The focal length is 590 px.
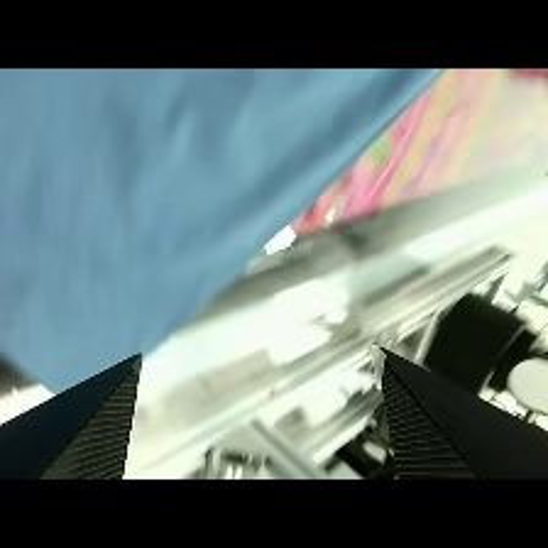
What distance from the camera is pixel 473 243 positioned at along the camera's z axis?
660 mm

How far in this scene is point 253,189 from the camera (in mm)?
315

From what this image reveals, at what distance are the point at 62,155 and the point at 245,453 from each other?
239mm

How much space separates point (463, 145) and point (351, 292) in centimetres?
19.6

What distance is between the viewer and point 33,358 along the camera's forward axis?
266 mm

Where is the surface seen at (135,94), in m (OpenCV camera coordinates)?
(-0.048, -0.076, 0.237)

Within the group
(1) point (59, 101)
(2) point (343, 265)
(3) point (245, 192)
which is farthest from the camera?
(2) point (343, 265)

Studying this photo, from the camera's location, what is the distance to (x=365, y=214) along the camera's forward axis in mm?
481

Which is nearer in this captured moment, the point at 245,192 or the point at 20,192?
the point at 20,192

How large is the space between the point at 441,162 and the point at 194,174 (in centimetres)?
33.3

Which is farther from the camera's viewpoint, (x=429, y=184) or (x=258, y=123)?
(x=429, y=184)

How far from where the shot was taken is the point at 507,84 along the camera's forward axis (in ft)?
1.80

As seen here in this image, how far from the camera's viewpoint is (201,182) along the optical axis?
28.6 cm

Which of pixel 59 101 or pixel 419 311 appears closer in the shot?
pixel 59 101

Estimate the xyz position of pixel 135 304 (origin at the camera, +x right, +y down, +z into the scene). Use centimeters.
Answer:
(-6.0, 1.1, 29.5)

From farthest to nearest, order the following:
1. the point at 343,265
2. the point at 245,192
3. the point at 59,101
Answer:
1. the point at 343,265
2. the point at 245,192
3. the point at 59,101

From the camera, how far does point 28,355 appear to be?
0.26m

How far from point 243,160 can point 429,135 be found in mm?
257

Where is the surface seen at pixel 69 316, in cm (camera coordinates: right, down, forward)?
(-8.5, 1.5, 26.9)

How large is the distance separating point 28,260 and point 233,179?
11.1 cm

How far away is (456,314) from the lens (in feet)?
2.16

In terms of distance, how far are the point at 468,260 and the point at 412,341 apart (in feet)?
0.42

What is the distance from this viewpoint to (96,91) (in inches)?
8.88
